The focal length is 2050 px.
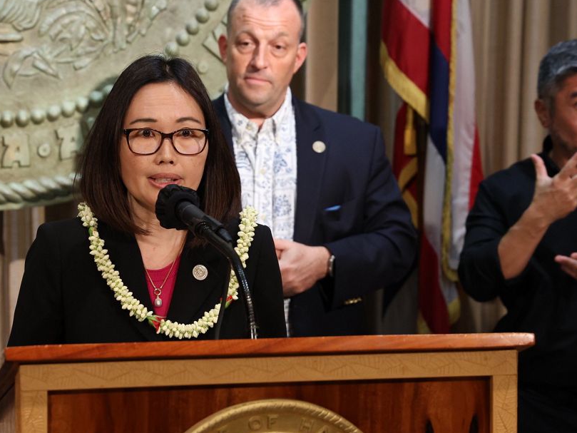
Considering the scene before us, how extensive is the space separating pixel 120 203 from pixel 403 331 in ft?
9.92

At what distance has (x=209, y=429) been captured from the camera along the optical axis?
2.98 meters

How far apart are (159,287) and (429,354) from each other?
127 centimetres

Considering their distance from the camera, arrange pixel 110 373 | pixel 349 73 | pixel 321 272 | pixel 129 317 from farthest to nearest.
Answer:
1. pixel 349 73
2. pixel 321 272
3. pixel 129 317
4. pixel 110 373

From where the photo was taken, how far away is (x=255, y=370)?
3.05 m

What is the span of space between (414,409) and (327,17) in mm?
4332

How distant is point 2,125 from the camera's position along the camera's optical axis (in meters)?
6.63

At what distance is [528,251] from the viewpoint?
19.9 ft

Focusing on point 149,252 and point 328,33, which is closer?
point 149,252

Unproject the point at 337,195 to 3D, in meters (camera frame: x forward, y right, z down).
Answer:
(6.32, 0.15, -0.07)

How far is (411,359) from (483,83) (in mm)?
4484

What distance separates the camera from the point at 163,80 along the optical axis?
14.9 ft

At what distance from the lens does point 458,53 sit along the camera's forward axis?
23.1 feet

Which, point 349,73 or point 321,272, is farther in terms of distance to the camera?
point 349,73

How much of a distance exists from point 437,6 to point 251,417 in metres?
4.25

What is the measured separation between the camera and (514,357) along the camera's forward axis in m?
3.21

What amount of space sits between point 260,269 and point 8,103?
231cm

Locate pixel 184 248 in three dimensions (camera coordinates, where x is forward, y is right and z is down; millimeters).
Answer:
(4367, -222, 68)

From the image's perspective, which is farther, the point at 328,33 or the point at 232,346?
the point at 328,33

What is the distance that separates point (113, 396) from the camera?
3.02 meters

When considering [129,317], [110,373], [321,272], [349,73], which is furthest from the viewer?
[349,73]

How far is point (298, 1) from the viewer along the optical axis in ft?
20.8

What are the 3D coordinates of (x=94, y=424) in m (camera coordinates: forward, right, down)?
(3.00, -0.28, 0.31)
